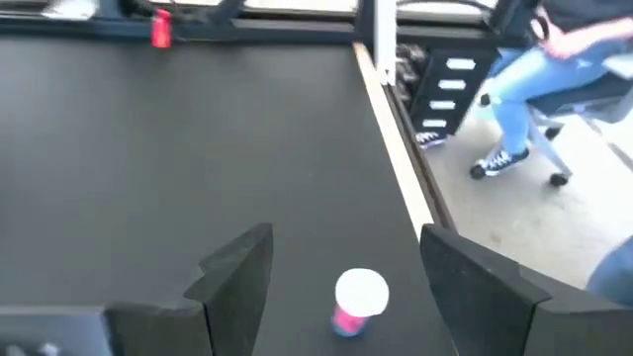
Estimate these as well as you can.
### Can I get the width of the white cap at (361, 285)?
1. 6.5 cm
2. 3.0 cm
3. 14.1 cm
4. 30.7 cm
2

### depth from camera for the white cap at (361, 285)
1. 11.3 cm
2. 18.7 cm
2

